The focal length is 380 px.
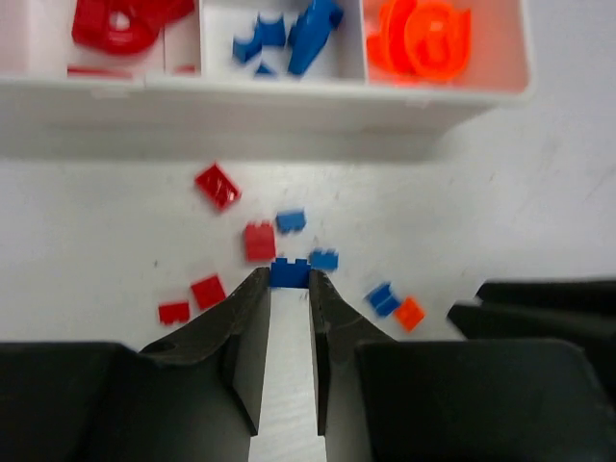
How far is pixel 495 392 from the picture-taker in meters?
0.03

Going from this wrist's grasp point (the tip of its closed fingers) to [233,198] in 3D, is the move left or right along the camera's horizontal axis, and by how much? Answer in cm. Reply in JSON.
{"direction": "left", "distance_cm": 3.8}

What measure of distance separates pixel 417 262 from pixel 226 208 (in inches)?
4.94

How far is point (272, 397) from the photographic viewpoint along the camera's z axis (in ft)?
0.71

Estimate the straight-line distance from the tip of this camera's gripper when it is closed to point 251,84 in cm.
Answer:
8.8

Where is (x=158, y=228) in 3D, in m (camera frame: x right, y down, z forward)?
(-0.086, -0.004, 0.212)

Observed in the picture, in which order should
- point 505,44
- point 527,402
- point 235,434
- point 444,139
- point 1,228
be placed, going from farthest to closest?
1. point 444,139
2. point 505,44
3. point 1,228
4. point 235,434
5. point 527,402

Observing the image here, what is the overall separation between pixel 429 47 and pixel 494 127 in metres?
0.08

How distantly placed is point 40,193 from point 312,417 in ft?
0.64

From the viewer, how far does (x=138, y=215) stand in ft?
0.69

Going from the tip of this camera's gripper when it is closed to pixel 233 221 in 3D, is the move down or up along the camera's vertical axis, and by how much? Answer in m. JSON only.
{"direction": "up", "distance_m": 0.025}

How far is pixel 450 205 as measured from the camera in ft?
0.83

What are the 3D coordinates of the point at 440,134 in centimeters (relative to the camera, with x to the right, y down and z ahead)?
(8.9, -7.0, 25.8)

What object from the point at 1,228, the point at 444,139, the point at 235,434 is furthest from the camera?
the point at 444,139

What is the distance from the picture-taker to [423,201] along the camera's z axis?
0.821 feet

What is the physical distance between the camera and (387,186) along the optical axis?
0.805 feet

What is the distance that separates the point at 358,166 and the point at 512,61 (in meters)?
0.10

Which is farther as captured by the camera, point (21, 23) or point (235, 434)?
point (21, 23)

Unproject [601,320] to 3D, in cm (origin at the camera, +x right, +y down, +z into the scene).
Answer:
(10.6, 3.1, 13.6)

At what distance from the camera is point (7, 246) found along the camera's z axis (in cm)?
19.4

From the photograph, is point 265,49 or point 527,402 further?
point 265,49

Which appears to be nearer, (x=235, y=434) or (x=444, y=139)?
(x=235, y=434)

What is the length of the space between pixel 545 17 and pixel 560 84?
0.177 ft

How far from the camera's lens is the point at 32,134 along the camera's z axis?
0.20 metres

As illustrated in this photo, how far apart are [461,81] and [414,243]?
0.11 m

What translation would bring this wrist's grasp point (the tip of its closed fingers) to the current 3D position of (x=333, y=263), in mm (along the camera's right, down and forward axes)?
(20, 0, 77)

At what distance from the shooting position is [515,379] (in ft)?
0.10
